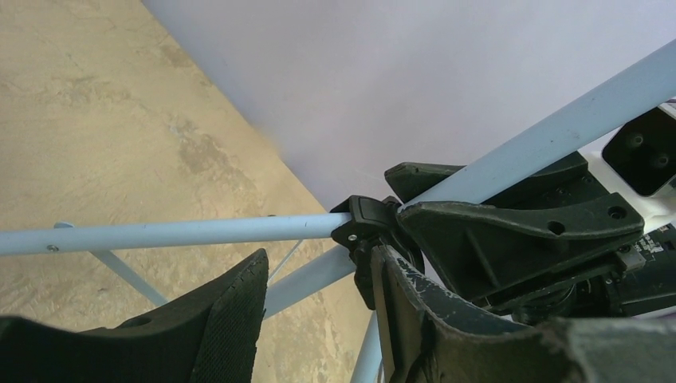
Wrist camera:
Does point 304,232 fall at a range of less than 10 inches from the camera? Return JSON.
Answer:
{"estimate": true}
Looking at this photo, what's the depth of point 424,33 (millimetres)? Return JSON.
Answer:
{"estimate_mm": 502}
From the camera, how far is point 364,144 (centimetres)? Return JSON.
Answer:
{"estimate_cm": 60.0}
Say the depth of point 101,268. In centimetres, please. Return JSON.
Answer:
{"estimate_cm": 29.7}
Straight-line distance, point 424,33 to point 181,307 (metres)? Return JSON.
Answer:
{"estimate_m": 0.521}
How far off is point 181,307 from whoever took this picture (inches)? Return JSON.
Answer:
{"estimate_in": 3.3}
